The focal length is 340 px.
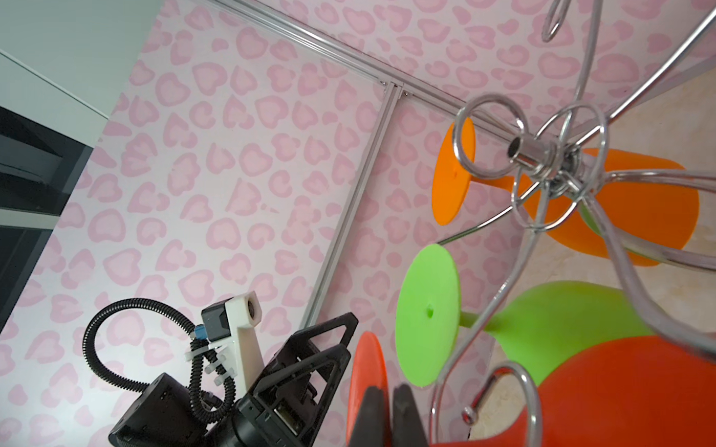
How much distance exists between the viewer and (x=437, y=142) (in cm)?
83.8

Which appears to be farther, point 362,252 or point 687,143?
point 362,252

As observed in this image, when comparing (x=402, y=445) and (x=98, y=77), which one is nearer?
(x=402, y=445)

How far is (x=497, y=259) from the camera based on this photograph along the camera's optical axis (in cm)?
83.1

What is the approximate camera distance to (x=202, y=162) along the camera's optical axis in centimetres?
79.1

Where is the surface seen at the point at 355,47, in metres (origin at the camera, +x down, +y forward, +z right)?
(-0.388, 0.796, -0.003)

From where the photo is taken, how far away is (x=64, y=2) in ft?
5.88

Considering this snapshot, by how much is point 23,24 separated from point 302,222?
1.85 m

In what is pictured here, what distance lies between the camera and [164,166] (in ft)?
2.57

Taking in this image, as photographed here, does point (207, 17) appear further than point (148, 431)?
Yes

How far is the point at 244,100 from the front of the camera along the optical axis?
80.5cm

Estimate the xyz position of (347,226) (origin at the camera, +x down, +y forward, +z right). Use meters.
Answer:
(0.005, 0.779, -0.019)

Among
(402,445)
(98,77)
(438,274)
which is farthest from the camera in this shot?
(98,77)

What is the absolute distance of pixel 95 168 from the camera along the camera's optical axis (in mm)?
773

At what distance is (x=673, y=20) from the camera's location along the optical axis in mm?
430

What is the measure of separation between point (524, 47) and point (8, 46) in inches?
86.53

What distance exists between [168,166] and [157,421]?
585 millimetres

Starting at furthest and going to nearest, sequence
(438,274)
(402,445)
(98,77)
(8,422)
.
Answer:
(98,77) → (8,422) → (438,274) → (402,445)

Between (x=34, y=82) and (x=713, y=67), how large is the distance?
8.433ft

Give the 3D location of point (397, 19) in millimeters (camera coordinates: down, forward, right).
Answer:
(-377, 658, 81)

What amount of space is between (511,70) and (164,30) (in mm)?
766

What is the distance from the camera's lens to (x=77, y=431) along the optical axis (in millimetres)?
723

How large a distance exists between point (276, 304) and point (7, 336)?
50.5 centimetres
